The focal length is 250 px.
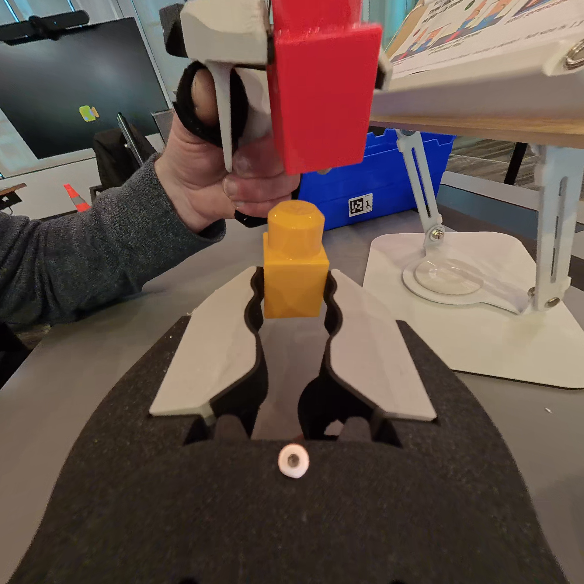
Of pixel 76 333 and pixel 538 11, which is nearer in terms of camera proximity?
pixel 538 11

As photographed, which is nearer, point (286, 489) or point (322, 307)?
point (286, 489)

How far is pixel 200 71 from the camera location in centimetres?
11.4

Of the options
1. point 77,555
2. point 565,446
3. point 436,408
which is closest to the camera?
point 77,555

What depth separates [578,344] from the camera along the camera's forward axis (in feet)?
0.59

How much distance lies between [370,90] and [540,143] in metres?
0.09

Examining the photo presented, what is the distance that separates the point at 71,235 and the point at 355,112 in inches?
11.53

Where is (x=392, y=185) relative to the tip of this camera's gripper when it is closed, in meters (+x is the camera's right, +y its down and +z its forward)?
(0.159, -0.158, 0.245)

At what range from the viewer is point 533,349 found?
7.30 inches

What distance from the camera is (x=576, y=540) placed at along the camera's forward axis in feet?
0.37

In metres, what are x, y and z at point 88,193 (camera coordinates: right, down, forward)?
(-3.490, -1.684, 4.192)

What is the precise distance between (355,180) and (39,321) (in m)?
0.45

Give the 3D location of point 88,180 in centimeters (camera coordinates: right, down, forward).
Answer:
(-342.1, -187.8, 412.9)

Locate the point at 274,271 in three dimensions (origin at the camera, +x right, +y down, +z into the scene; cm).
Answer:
(-0.8, -1.0, 11.7)

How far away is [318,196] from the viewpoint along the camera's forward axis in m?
0.37

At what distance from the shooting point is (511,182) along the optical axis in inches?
56.10

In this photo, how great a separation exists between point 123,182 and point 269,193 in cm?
233.2

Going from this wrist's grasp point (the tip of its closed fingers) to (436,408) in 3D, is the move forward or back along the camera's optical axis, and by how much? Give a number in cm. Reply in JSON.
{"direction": "back", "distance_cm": 8.0}

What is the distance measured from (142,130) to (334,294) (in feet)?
13.32

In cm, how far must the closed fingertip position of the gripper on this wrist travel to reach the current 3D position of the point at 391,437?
9.8

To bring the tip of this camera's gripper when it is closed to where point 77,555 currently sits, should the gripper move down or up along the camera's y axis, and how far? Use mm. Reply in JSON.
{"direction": "down", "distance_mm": 51}

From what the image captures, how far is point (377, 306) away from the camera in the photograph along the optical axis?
9.9cm

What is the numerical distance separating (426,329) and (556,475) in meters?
0.11

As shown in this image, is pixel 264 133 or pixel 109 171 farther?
pixel 109 171

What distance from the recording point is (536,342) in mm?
189

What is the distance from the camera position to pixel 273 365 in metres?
0.22

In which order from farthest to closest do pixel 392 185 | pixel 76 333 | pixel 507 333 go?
pixel 392 185, pixel 76 333, pixel 507 333
